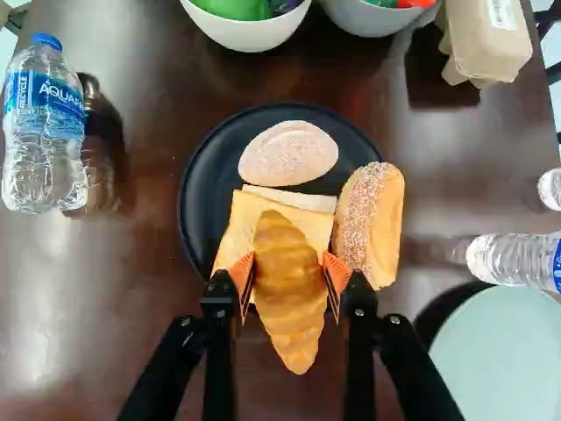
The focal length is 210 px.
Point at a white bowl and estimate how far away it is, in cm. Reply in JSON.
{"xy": [359, 17], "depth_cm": 24.7}
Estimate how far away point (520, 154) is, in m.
0.302
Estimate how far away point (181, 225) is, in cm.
23.0
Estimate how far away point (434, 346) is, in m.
0.241
